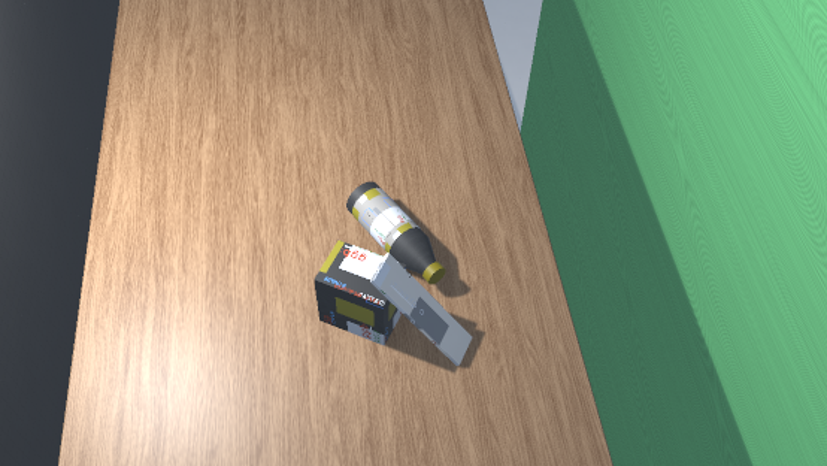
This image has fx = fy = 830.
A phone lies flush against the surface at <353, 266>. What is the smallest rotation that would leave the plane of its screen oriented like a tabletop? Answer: 0°
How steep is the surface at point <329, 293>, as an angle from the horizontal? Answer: 89°
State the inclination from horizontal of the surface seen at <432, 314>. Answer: 45°
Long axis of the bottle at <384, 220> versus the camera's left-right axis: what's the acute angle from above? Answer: 53°
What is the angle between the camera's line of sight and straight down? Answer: 38°
